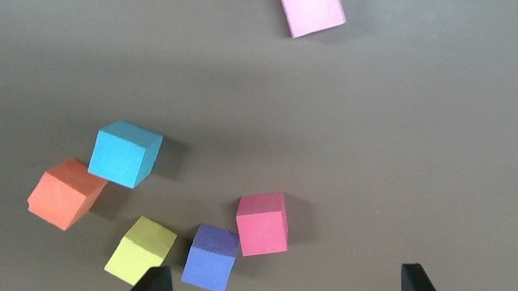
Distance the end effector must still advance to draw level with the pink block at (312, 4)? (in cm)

Looks like 30.2 cm.

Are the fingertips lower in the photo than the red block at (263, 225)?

Yes.

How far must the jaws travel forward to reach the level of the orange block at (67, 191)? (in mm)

Something like 328 mm.

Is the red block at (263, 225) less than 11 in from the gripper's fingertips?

No.

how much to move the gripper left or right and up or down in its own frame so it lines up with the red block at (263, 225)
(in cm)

It's 5.2 cm left and 10.8 cm down.

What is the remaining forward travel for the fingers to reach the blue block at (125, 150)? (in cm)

The blue block at (125, 150) is 32.1 cm ahead.

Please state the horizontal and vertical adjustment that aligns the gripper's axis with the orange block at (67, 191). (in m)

Move 0.300 m left and 0.061 m down.

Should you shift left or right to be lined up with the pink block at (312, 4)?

Pretty sure it's right.

